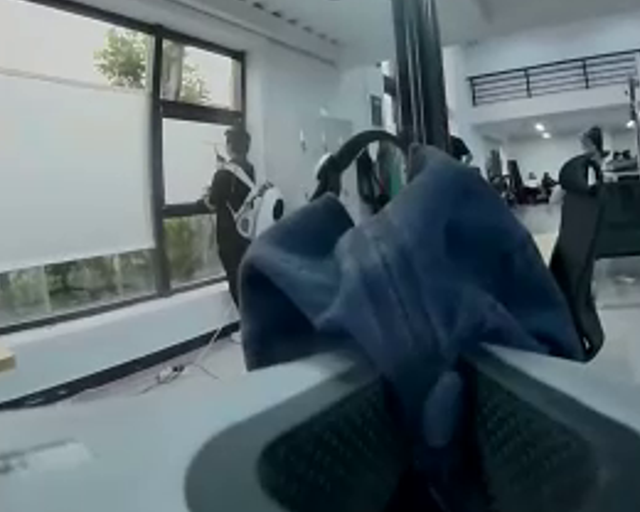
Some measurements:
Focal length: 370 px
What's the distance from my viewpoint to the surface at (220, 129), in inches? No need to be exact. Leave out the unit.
134
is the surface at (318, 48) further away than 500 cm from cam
No
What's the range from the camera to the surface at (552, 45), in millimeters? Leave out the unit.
4244
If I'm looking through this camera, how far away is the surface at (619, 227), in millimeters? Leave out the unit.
2025
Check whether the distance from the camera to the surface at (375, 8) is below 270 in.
Yes
